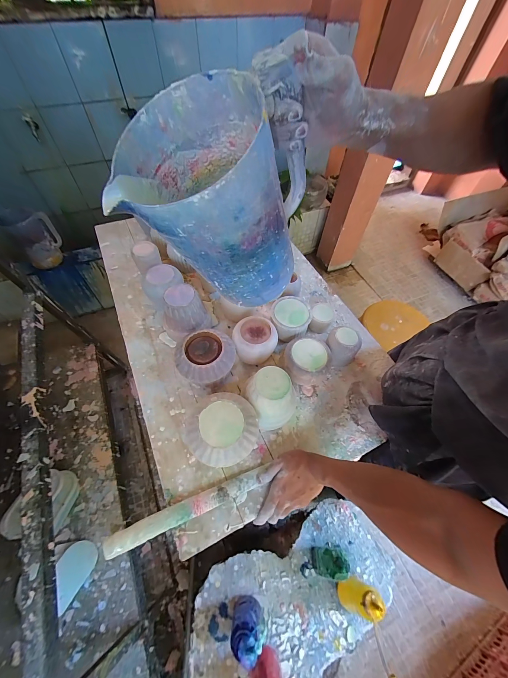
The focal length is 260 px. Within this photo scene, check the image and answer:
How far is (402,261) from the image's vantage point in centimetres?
191.2

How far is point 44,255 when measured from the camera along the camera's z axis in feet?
4.136

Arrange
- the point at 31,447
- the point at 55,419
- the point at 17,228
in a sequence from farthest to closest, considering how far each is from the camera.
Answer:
the point at 17,228 → the point at 55,419 → the point at 31,447

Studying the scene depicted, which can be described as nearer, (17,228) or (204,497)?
(204,497)

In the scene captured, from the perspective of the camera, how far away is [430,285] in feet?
5.760

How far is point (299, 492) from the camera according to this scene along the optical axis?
0.465 m

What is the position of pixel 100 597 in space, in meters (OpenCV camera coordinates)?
(-0.417, 0.701, 0.702)

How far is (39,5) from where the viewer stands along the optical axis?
1.000 m

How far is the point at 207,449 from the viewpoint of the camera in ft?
1.417

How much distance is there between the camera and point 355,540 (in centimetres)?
75.6

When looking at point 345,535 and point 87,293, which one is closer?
point 345,535

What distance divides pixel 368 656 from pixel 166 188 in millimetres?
1435

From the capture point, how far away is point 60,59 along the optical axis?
110.3 centimetres

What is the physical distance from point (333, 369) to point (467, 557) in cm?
41.7

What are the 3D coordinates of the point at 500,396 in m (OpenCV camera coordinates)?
(0.246, 0.058, 0.259)

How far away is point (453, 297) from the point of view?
5.567 feet

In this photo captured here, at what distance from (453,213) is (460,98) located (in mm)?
1913

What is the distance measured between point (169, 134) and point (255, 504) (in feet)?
1.892

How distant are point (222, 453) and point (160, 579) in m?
0.924

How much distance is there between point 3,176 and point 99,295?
0.699m

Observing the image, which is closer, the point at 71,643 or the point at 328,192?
the point at 71,643

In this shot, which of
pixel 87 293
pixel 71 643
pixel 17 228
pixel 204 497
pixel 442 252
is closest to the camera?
pixel 204 497

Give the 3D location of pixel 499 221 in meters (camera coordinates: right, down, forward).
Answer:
(1.595, -0.764, 1.681)
